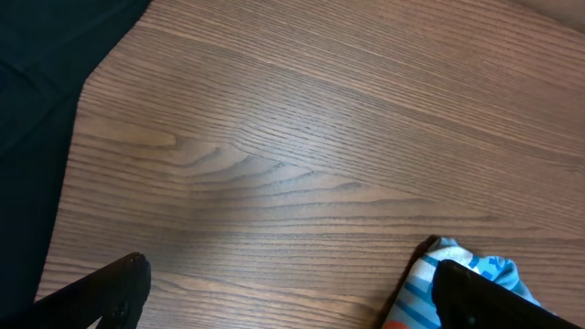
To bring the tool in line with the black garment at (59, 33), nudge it left.
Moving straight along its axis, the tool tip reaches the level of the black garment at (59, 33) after 18.7 cm.
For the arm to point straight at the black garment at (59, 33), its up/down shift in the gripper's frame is 6.3 cm up.
